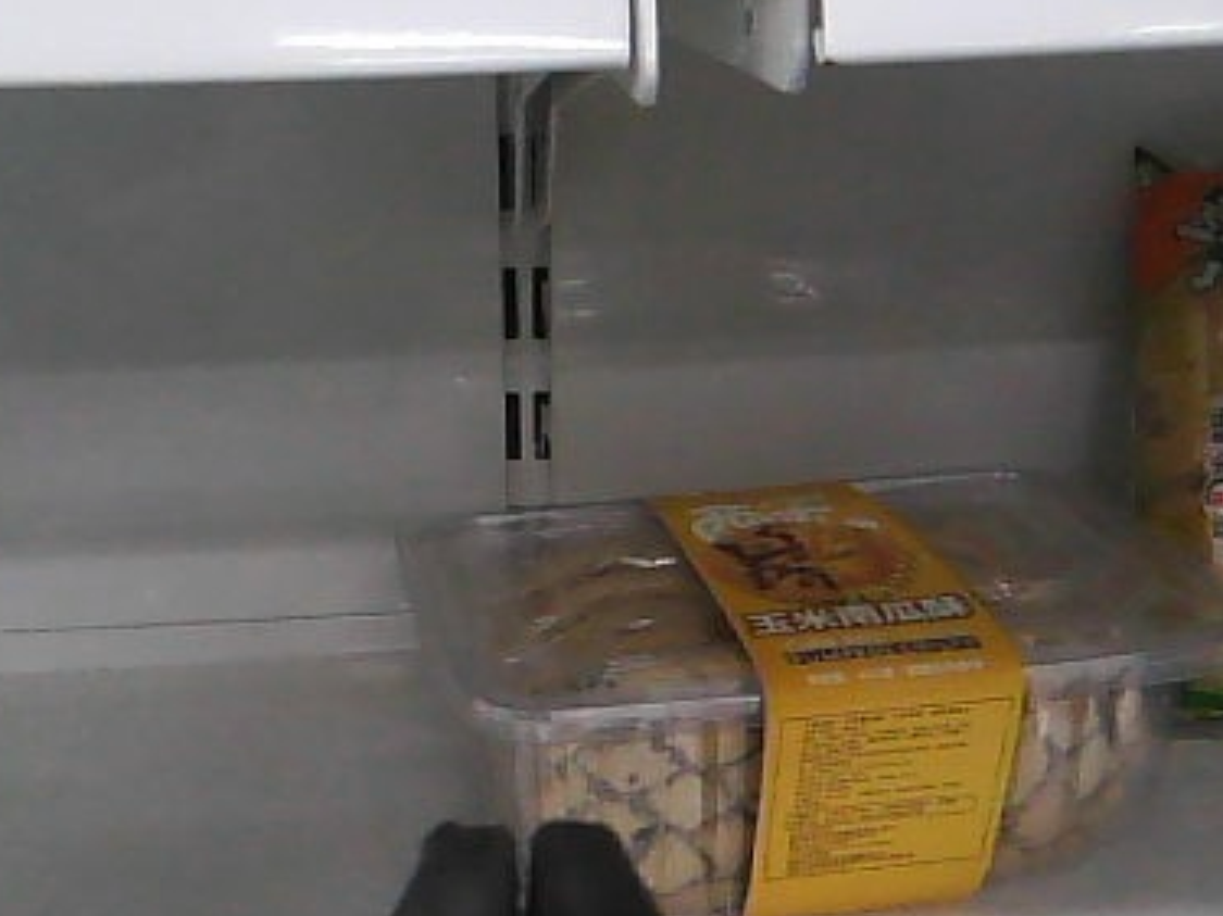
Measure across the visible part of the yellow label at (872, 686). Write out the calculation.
Real size ≈ 7.5 cm
Edge pixels: (763, 711), (1021, 654)
Size in the image = sqrt((1021 - 763)^2 + (711 - 654)^2) = 264 px
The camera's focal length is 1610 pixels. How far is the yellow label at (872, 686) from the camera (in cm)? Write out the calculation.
Distance = focal length * real size / size in the image = 1610 * 7.5 / 264 = 45.7 cm
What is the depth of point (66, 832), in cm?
54.7
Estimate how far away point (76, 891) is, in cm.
51.6
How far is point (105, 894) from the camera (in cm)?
51.3
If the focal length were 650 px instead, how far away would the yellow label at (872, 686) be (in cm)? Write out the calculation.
Distance = focal length * real size / size in the image = 650 * 7.5 / 264 = 18.5 cm
